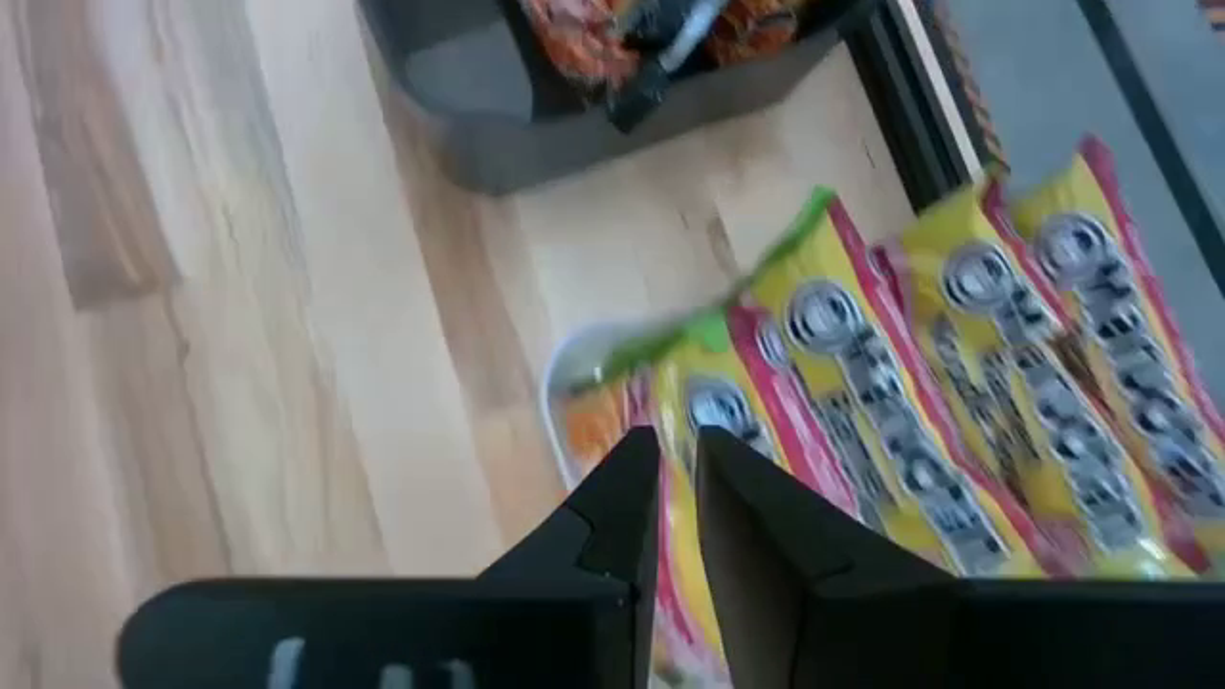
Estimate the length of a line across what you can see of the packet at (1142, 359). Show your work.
True size ~ 2.7 cm
Endpoints: (1093, 380), (1183, 342)
Size in pixels = sqrt((1183 - 1093)**2 + (380 - 342)**2) = 98 px
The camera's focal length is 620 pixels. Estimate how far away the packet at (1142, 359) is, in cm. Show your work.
Depth = focal length * true size / size in pixels = 620 * 2.7 / 98 = 17.1 cm
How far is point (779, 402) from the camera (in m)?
0.16
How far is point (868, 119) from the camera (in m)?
0.30
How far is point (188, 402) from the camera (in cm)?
23.4
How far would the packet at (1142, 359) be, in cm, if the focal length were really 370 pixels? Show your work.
Depth = focal length * true size / size in pixels = 370 * 2.7 / 98 = 10.2 cm
